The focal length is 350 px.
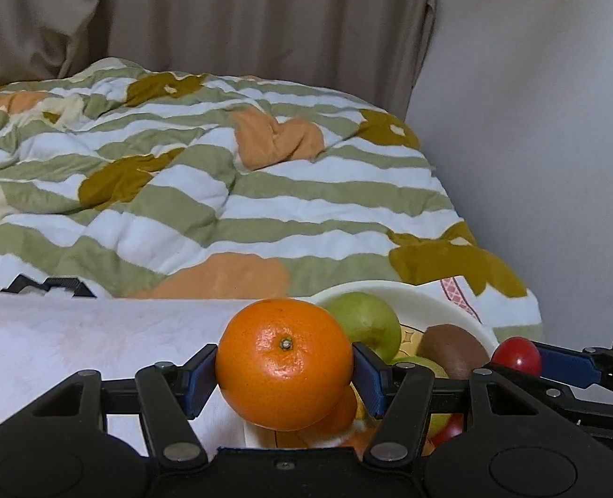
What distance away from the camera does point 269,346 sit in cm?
12.4

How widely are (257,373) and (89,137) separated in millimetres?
781

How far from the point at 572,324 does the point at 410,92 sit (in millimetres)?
940

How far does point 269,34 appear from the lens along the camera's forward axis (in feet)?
3.449

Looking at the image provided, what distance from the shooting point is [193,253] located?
1.671 ft

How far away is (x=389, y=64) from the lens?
116.6 cm

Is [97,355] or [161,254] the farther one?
[161,254]

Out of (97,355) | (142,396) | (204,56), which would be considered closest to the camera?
(142,396)

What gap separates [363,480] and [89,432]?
5.7 centimetres

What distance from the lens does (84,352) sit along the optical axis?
0.198m

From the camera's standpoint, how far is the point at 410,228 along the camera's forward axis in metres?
0.655

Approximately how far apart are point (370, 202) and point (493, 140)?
420mm

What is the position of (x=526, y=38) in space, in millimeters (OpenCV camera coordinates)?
(534, -513, 611)

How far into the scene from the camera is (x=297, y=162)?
73.8 centimetres

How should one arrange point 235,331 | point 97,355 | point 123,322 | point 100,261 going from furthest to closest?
point 100,261
point 123,322
point 97,355
point 235,331

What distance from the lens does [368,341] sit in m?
0.201

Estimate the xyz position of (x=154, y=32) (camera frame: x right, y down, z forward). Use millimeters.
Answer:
(-505, -758, 964)

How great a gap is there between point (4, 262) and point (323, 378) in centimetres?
56.0

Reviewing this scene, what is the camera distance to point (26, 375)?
0.565 ft

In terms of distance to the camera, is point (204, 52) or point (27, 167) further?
point (204, 52)

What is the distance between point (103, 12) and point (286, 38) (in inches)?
25.29

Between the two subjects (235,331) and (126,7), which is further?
(126,7)

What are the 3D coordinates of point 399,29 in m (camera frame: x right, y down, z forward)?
(0.342, -0.790, 1.058)
